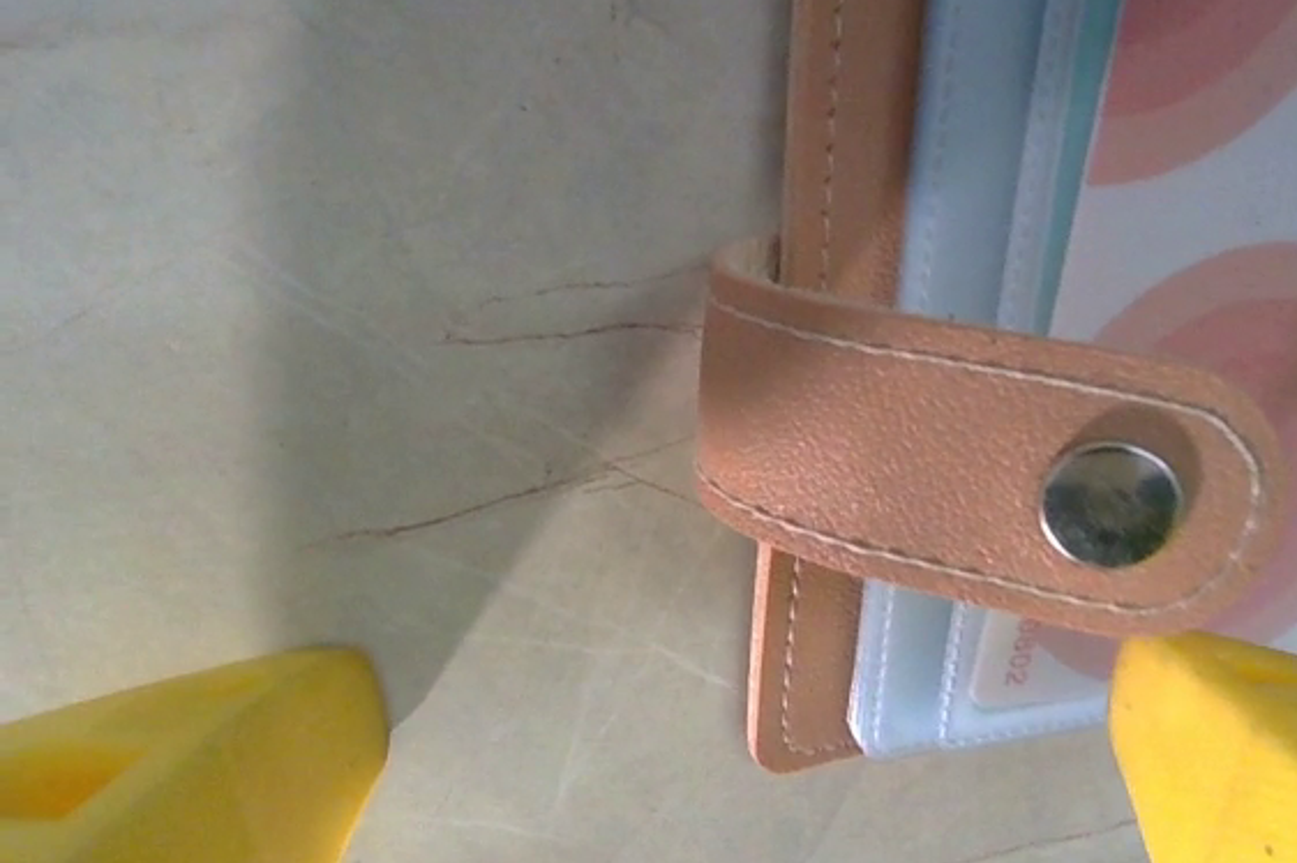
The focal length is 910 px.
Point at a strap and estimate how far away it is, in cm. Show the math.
Pixel: (880, 441)
Edge pixels: (702, 374), (1272, 547)
Span in pixels = sqrt((1272 - 702)^2 + (547 - 374)^2) = 596 px
True span: about 4.4 cm
Depth = focal length * true span / span in pixels = 910 * 4.4 / 596 = 6.7 cm
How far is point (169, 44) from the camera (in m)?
0.068
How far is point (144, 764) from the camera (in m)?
0.065
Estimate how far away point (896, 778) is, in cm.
11.5
